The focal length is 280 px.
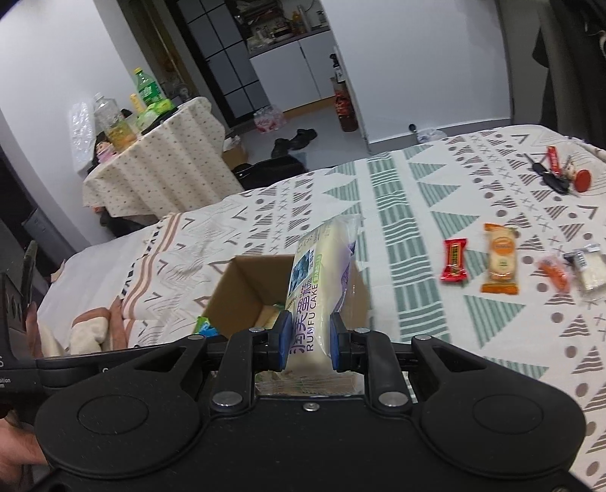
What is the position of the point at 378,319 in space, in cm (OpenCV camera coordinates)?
(8.3, 8.6, 33.2)

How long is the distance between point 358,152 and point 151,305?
145.6 centimetres

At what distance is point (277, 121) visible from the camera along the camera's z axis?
96.32 inches

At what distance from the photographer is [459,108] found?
1303 millimetres

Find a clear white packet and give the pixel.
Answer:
[589, 269]

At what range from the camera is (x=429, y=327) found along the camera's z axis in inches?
11.70

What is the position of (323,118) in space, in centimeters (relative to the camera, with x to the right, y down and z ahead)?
(11.2, -112.8, 226.6)

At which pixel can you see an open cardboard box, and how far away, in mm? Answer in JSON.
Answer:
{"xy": [242, 291], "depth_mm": 362}

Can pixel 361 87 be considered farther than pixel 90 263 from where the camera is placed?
Yes

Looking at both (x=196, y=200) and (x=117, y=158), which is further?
(x=196, y=200)

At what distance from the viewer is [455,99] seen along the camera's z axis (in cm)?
126.6

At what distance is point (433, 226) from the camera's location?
40.5cm

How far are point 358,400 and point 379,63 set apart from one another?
1.544m

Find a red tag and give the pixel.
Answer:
[553, 158]

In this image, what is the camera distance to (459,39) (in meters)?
1.012

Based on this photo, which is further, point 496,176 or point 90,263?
point 90,263

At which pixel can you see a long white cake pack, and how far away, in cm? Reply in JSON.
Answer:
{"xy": [322, 273], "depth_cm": 14.3}

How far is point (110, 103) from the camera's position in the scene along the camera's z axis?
0.652m

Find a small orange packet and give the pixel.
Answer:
(555, 273)

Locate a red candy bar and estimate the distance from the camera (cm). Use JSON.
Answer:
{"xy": [455, 259], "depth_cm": 33.3}

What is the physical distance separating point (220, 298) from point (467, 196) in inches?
16.17

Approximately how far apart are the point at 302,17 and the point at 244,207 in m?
2.776

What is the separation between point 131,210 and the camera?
84.1cm
